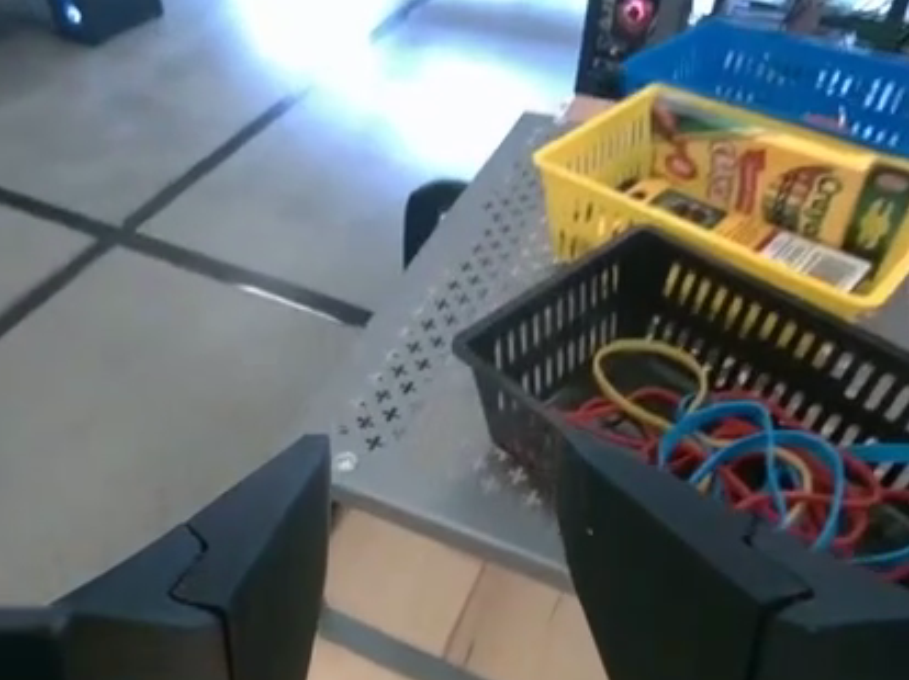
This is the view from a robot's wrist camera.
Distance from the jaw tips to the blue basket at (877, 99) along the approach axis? 32.1 cm
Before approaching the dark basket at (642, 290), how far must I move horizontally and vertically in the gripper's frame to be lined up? 9.7 cm to the right, 2.7 cm down
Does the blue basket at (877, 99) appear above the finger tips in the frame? yep
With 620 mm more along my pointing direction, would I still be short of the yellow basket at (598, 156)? nope
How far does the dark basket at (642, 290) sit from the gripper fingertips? 21.8 cm
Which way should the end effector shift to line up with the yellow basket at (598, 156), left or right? right
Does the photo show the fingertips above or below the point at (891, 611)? above
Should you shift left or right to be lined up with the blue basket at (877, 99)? right
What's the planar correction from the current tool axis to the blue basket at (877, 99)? 26.4 cm to the right, 4.8 cm up
